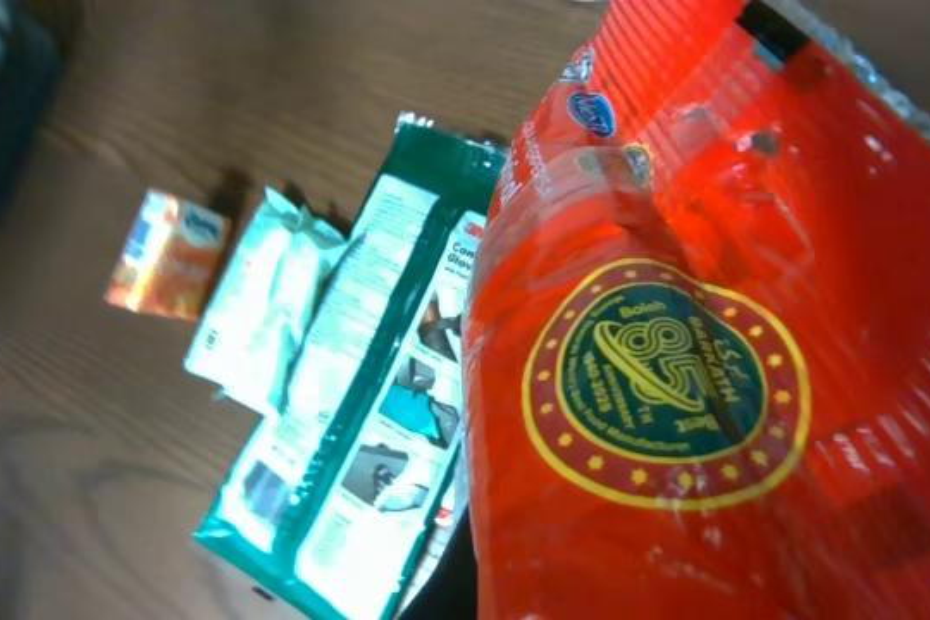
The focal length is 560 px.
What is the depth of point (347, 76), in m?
0.391
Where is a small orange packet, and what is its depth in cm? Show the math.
Location: (162, 276)
Edges: (150, 312), (188, 202)
Size in pixels = sqrt((188 - 150)**2 + (312 - 202)**2) = 116 px
True size ~ 7.2 cm
Depth = focal length * true size / size in pixels = 560 * 7.2 / 116 = 34.8 cm
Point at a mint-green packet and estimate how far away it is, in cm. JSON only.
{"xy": [319, 519], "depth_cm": 32.5}
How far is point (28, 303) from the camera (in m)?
0.421
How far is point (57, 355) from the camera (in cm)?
40.7
